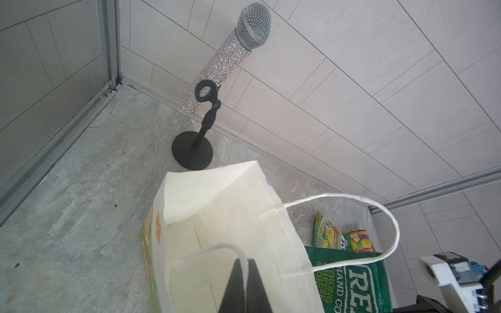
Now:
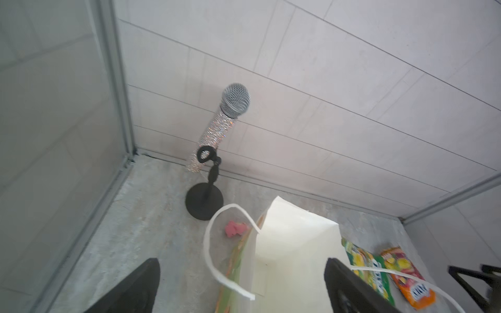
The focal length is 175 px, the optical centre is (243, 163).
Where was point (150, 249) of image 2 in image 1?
[128, 186]
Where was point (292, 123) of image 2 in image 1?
[299, 87]
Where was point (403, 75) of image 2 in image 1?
[421, 57]
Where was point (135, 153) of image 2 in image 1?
[118, 82]
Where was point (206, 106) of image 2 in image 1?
[211, 42]
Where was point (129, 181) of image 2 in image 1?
[109, 110]
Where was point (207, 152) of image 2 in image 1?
[208, 90]
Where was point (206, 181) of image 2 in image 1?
[197, 130]
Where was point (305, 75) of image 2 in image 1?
[327, 32]
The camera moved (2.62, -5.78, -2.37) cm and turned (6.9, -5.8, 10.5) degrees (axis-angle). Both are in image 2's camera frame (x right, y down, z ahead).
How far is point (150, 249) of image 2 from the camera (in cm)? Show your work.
Match in image 1: (128, 186)
Lens distortion: small, but non-square pixels can throw off triangulation
Estimated depth ≈ 40.6 cm
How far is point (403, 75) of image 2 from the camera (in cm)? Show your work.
Match in image 1: (421, 57)
Lens distortion: small, but non-square pixels can throw off triangulation
Estimated depth ≈ 39.9 cm
